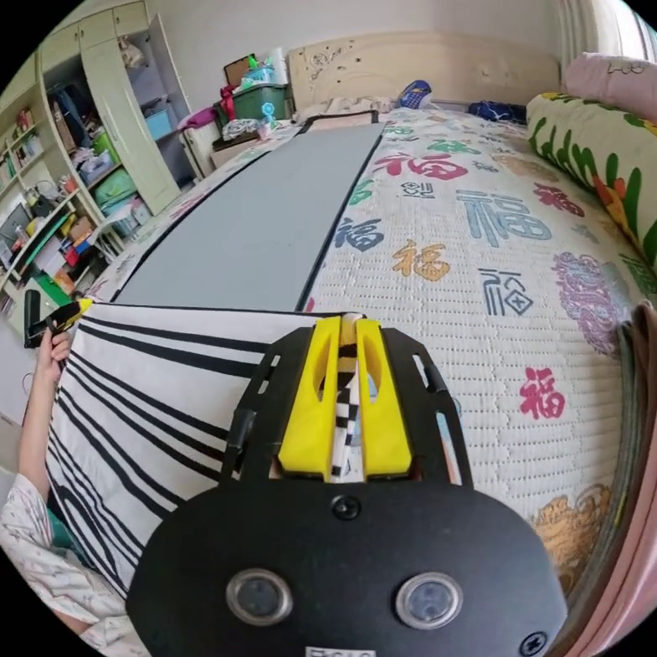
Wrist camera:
The camera is separated from the spot at (276, 120) by 161 centimetres.
The camera is separated from the spot at (524, 402) by 19 centimetres.
The camera is separated from the spot at (290, 192) by 56 centimetres.
The camera is separated from the spot at (195, 290) by 40 centimetres.
The camera is separated from the spot at (290, 273) by 36 centimetres.
The camera is separated from the spot at (438, 309) by 28 centimetres.
Measured from the camera, the spot at (307, 212) is 47 centimetres away.
The Euclidean distance from the spot at (290, 273) to the spot at (195, 290) measures 19 centimetres.
